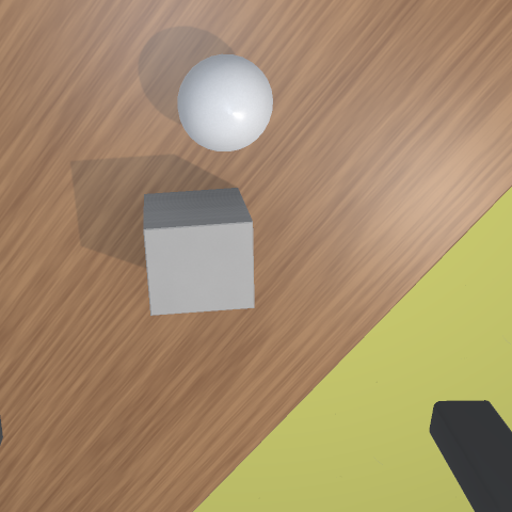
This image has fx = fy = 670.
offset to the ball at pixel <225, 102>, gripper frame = Right by 0.02 meters; up by 0.02 meters; forward by 0.20 meters.
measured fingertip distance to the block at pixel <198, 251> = 0.20 meters.
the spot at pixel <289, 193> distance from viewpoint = 0.37 meters.
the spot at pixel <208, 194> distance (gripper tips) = 0.24 meters.
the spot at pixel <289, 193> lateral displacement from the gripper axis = Right by 0.06 meters.
